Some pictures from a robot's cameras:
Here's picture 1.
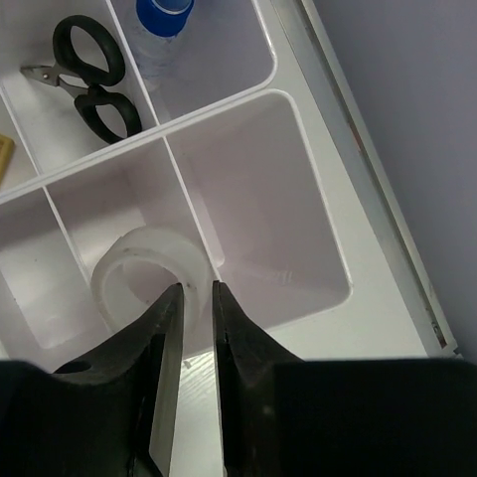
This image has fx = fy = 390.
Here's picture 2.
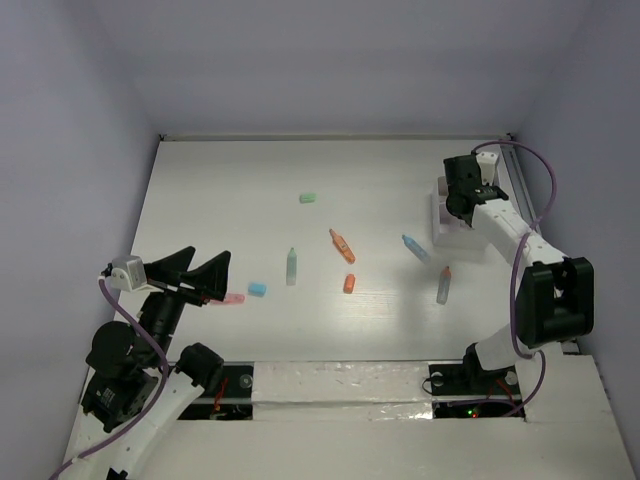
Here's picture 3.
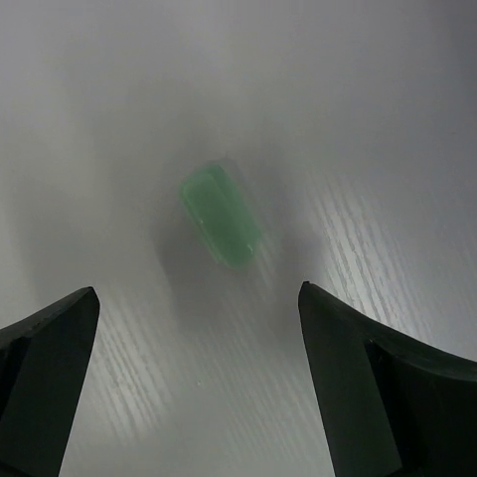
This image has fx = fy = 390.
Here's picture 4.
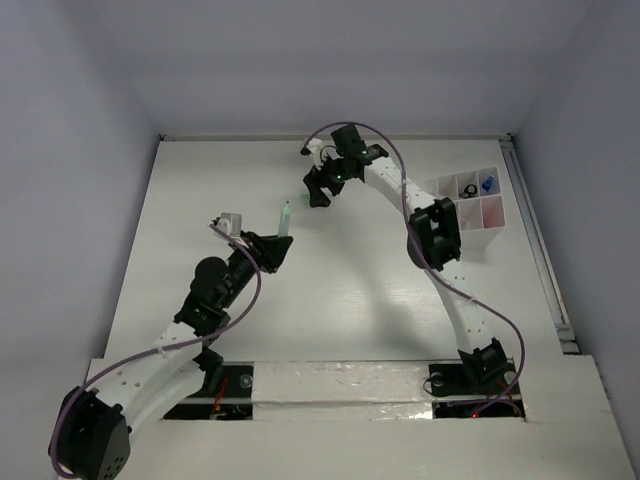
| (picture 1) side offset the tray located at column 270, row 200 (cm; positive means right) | +3.4 |
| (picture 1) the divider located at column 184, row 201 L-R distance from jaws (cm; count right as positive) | -0.6 |
